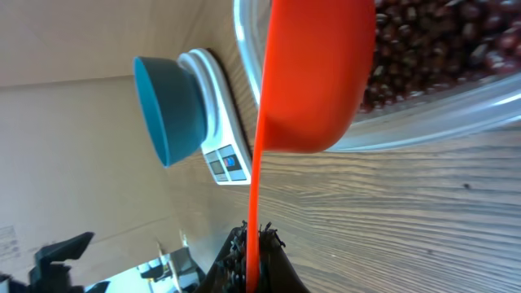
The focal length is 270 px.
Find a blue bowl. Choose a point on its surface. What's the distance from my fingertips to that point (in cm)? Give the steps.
Where the fingertips would meet: at (257, 242), depth: about 9.5 cm
Blue bowl: at (168, 93), depth: about 32.9 cm
Ahead = object depth - fingertip depth = 32.9 - 9.5 = 23.4 cm
Right of the fingertips: about -11.1 cm
Down from the fingertips: about -10.0 cm
Straight-line distance = sqrt(ahead^2 + right^2 + down^2) = sqrt(23.4^2 + (-11.1)^2 + (-10.0)^2) = 27.8 cm
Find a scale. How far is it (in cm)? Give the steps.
Position in the image: (225, 149)
Opposite edges: (192, 49), (236, 184)
Span in the image = sqrt((236 - 192)^2 + (184 - 49)^2) = 142 px
Real span: about 21.3 cm
Depth = focal length * real span / span in the image = 270 * 21.3 / 142 = 40.5 cm
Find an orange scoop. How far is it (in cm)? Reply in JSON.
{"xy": [297, 77], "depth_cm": 8.5}
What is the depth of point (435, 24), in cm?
11.2
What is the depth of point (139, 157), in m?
1.11
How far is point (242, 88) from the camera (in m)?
0.34
